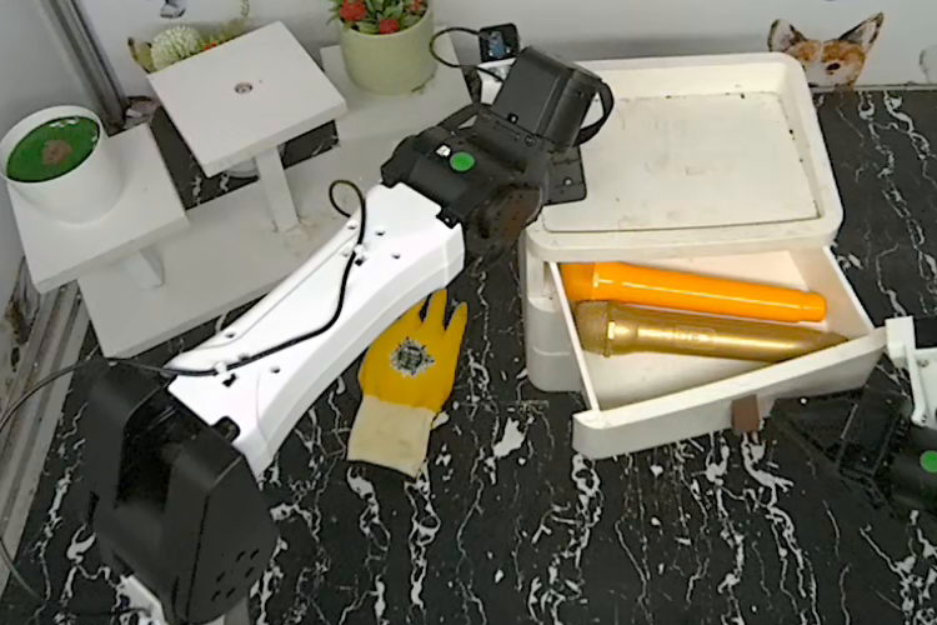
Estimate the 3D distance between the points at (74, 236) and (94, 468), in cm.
48.4
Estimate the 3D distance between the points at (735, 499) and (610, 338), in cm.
24.6
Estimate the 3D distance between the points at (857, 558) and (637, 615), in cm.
21.3
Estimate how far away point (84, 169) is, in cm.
84.9
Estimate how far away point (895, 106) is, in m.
1.24
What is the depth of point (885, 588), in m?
0.84
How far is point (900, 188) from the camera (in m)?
1.14
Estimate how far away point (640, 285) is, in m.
0.81
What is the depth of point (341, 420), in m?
0.95
